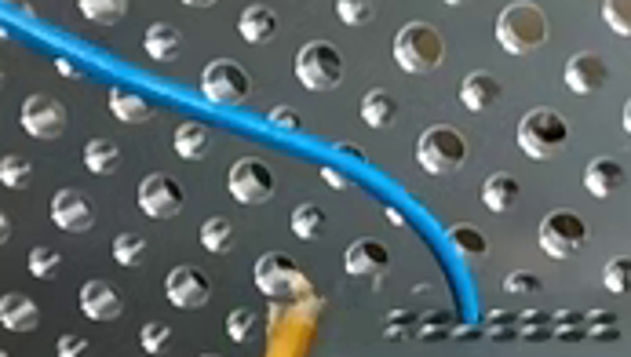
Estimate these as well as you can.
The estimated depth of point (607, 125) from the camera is 8 in.
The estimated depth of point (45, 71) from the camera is 9 in.
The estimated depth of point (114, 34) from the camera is 9 in.
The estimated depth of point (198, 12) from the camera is 9 in.
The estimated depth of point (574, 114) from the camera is 8 in.
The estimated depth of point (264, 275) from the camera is 9 in.
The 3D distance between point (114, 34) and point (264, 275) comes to 2 in.
